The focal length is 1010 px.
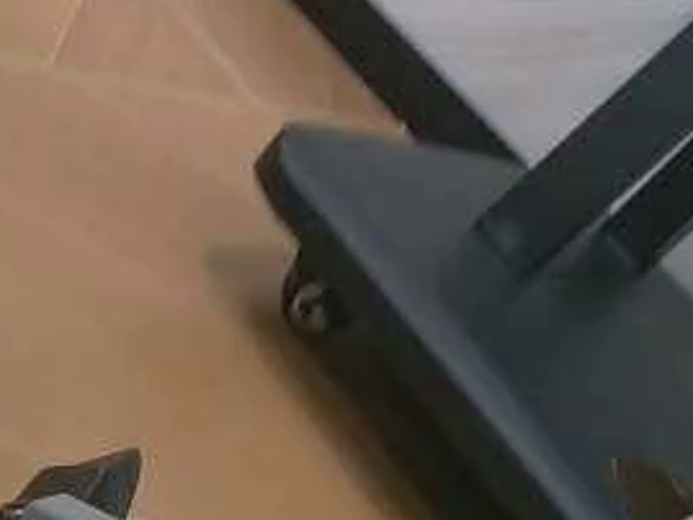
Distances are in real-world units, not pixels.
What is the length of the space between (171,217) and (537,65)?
453mm

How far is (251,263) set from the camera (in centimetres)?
54.4

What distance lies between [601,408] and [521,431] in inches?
3.32

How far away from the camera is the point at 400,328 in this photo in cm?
42.4

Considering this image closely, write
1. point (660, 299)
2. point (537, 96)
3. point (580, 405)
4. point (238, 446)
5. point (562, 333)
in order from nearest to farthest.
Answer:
point (238, 446)
point (580, 405)
point (562, 333)
point (660, 299)
point (537, 96)

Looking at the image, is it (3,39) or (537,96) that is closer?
(3,39)

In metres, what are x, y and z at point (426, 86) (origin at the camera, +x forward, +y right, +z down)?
(0.915, 0.072, -0.158)

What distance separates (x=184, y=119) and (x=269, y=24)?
11.42 inches

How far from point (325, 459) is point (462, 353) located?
0.08m

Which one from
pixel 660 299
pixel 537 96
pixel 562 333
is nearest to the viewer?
pixel 562 333

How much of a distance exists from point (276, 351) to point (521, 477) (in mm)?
148

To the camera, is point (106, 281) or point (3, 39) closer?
point (106, 281)

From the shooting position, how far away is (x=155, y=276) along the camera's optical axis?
471mm

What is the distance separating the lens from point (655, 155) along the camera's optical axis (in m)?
0.51

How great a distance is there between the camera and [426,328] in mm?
422

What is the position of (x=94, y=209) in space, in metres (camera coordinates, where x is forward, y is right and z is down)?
(0.479, -0.121, -0.024)

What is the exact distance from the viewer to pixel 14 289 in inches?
15.56

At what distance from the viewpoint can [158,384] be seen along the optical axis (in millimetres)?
414

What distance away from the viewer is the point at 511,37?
879 mm

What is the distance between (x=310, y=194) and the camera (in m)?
0.45

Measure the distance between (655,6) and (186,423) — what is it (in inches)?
22.91

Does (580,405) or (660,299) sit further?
(660,299)

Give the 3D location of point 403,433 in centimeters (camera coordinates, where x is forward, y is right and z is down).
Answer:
(51.6, 2.8, 8.9)
